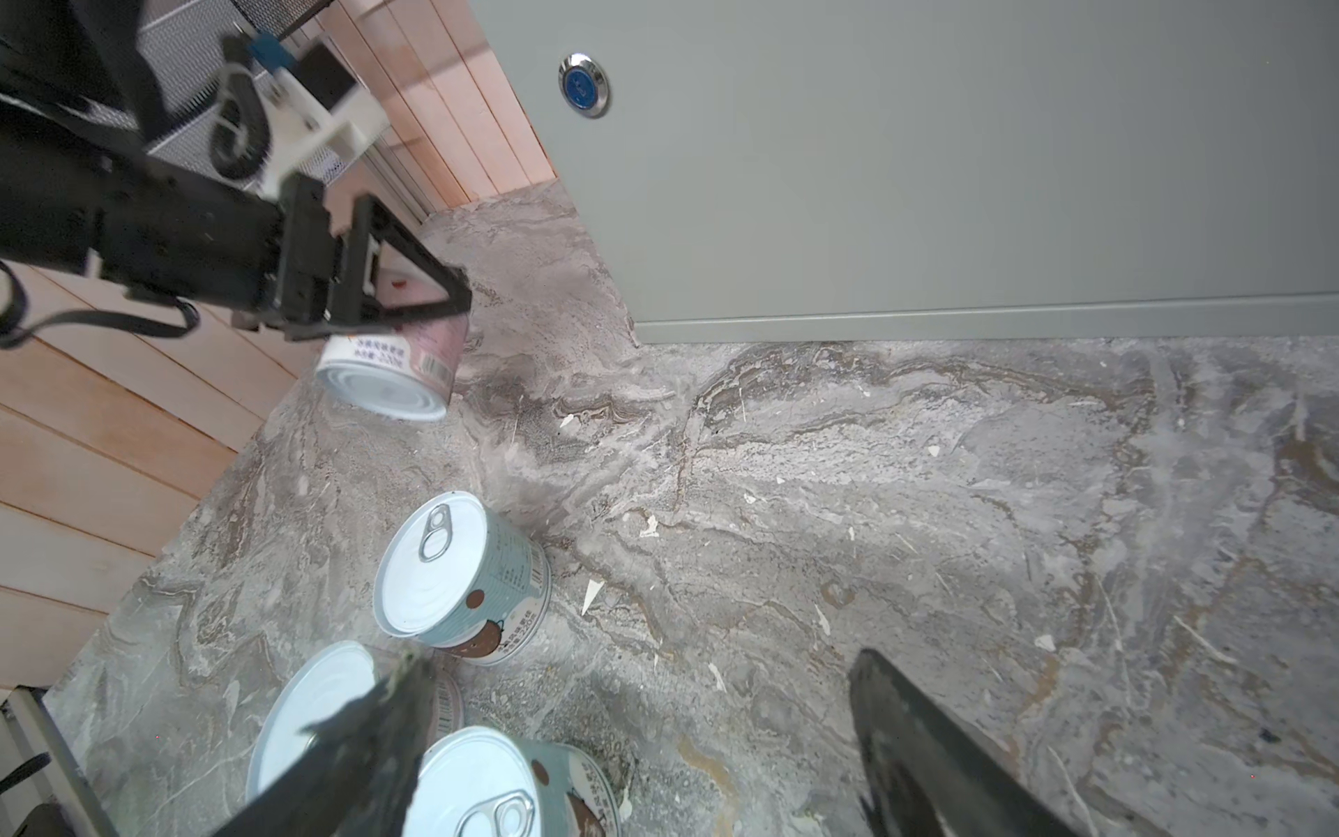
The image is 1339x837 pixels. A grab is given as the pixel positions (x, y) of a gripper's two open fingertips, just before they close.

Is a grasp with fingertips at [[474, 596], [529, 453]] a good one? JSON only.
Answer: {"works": false, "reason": "finger_hits_object"}

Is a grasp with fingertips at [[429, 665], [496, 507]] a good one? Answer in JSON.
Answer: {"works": true}

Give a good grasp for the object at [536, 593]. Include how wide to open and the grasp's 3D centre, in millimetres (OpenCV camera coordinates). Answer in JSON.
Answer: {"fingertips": [[421, 665], [510, 507]], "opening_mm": 90, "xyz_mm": [-97, 93, 271]}

